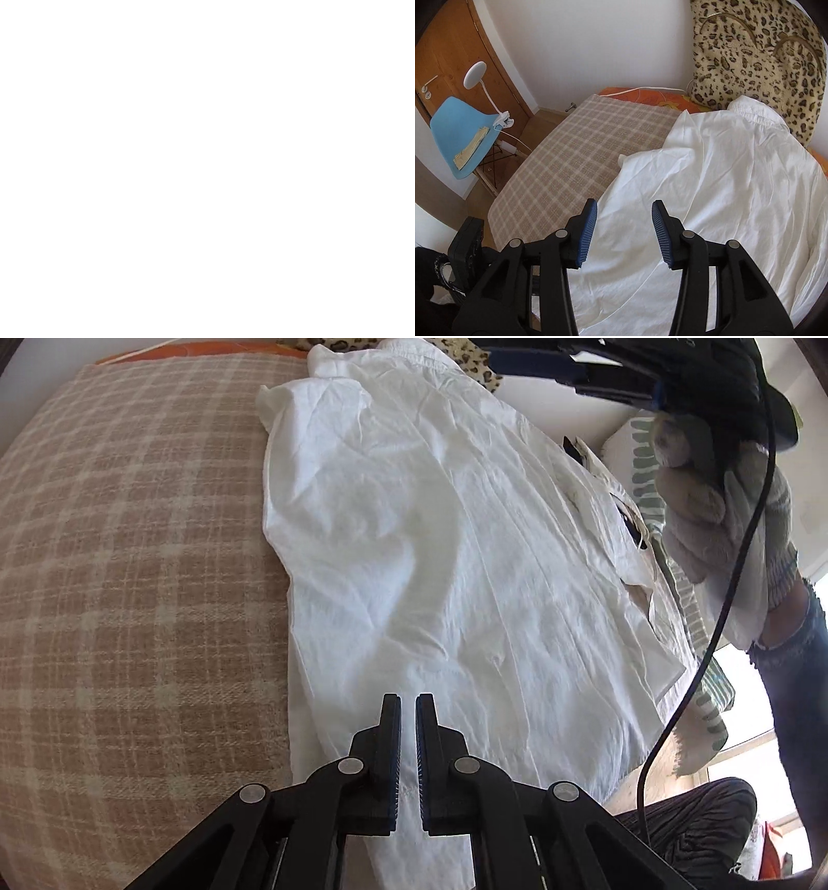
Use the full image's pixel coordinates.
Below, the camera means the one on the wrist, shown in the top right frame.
| the spot at column 498, row 234 camera range (mm) | 303 |
| point-to-point distance the spot at column 755, row 182–the spot at column 574, row 281 (mm) | 337 |
| camera depth of the spot at column 574, row 281 (mm) | 187 |
| the spot at column 697, row 254 z-depth (mm) | 64 |
| the spot at column 497, row 132 observed depth (mm) | 564 |
| the spot at column 755, row 182 depth (from camera) (mm) | 200 |
| the spot at column 507, row 203 observed depth (mm) | 354 |
| range to the spot at column 518, row 99 (mm) | 1234 |
